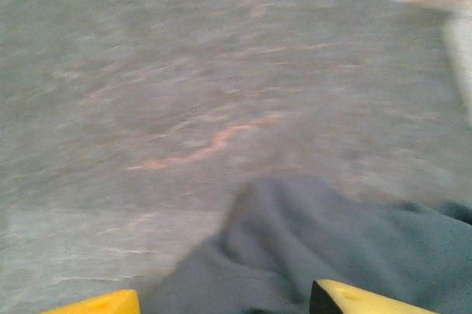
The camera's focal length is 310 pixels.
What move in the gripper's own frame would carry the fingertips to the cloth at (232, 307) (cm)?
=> Right by 0.7 centimeters, then down by 12.6 centimeters, then forward by 11.0 centimeters
